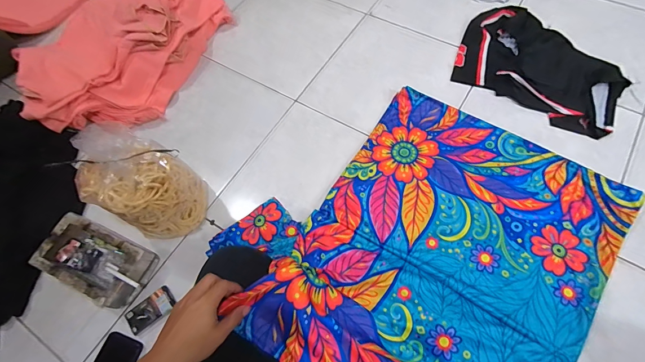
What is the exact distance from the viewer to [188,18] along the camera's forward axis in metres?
0.956

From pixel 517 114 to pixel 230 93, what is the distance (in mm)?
785

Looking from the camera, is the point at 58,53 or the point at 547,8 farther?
the point at 547,8

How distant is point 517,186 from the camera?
756mm

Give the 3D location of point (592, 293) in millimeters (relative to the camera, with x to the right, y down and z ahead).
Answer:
(537, 223, 635)

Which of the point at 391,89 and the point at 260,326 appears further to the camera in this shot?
the point at 391,89

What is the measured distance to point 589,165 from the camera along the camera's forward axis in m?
0.765

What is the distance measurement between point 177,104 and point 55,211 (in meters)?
0.413

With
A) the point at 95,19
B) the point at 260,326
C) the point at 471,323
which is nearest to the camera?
the point at 260,326

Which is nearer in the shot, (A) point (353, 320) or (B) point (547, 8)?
(A) point (353, 320)

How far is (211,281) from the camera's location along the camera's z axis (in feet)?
1.646

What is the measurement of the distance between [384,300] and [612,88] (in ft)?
2.701

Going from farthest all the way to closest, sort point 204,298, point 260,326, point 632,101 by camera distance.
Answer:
point 632,101
point 260,326
point 204,298

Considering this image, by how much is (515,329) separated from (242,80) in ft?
2.966

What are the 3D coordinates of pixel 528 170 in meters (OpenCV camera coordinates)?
(0.491, -0.024, 0.766)

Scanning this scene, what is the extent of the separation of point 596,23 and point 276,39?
96.2cm

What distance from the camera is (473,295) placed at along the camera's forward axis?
645 millimetres

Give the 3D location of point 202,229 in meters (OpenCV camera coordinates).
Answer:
(-0.285, 0.116, 0.774)

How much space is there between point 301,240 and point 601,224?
654 mm

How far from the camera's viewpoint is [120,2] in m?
0.931

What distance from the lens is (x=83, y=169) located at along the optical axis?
0.623 metres

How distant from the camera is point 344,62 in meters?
0.977

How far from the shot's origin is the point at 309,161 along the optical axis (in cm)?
83.9
